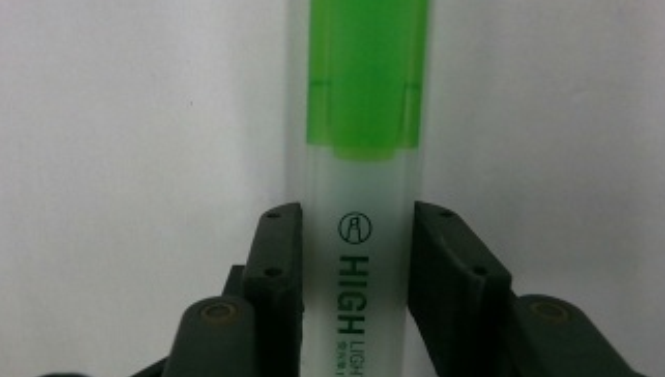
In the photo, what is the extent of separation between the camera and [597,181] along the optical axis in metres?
0.109

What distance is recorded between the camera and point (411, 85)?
8.1 centimetres

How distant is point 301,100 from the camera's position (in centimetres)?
10.6

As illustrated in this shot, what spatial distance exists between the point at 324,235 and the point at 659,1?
90 millimetres

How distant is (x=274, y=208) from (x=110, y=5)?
59 mm

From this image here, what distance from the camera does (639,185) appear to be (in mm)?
109

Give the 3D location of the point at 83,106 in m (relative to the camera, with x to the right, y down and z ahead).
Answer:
(-0.059, -0.020, 0.106)

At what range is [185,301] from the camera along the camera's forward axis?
4.53 inches

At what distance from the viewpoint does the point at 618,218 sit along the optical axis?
0.363 ft

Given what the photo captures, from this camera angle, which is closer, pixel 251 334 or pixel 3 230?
pixel 251 334

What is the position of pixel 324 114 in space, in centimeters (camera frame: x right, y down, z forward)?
(-0.2, -1.3, 8.2)

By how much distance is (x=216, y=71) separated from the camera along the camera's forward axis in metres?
0.105

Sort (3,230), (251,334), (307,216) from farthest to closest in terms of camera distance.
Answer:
(3,230) → (307,216) → (251,334)

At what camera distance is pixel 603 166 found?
108 millimetres

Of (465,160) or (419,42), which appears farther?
(465,160)

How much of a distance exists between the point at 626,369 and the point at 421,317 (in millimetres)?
37

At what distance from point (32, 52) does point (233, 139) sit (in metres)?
0.051

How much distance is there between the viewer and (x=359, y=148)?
0.270 feet

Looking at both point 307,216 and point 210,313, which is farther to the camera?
point 307,216

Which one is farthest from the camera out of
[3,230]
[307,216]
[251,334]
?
[3,230]

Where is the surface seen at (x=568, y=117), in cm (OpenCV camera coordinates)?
(5.5, -1.6, 10.6)

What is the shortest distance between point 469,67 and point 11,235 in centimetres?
12.0

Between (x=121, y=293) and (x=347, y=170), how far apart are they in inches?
2.86
